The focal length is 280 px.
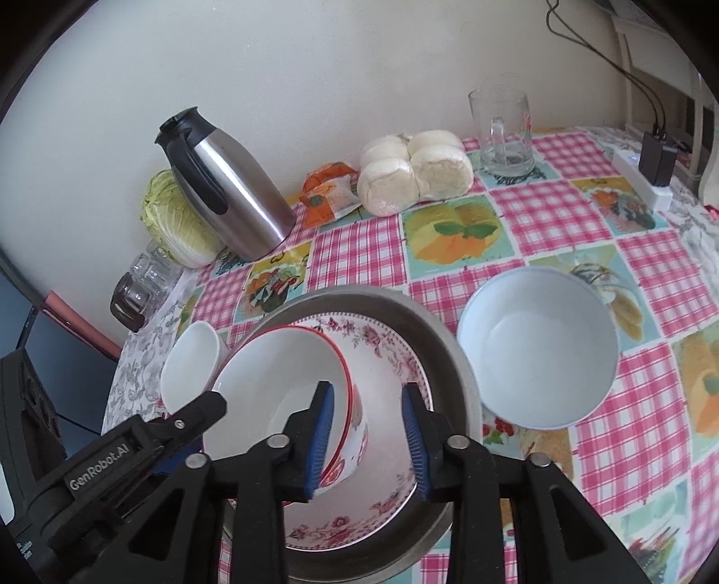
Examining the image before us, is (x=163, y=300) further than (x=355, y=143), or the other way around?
(x=163, y=300)

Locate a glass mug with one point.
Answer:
(502,131)

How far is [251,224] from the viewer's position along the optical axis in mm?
386

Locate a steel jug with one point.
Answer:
[228, 192]

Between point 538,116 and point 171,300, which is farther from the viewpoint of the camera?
point 171,300

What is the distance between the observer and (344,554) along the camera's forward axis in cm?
11.9

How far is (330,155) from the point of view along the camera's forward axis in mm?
474

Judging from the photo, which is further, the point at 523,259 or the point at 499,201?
the point at 499,201

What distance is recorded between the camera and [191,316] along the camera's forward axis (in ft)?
1.404

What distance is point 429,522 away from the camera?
11.3 centimetres

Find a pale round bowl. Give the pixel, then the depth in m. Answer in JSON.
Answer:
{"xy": [536, 355], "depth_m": 0.171}

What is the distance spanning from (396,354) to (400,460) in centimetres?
7.3

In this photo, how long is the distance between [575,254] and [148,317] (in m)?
0.795

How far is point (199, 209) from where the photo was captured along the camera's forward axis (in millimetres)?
352

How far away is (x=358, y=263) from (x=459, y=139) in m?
0.228

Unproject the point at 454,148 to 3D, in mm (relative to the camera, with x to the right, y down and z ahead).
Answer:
(109, -205, 277)

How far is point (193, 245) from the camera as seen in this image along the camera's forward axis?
1.410 ft

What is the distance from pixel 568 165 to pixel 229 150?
19.77 inches

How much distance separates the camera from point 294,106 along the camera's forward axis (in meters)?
0.384

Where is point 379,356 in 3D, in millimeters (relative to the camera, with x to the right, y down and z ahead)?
(11, 30, 207)
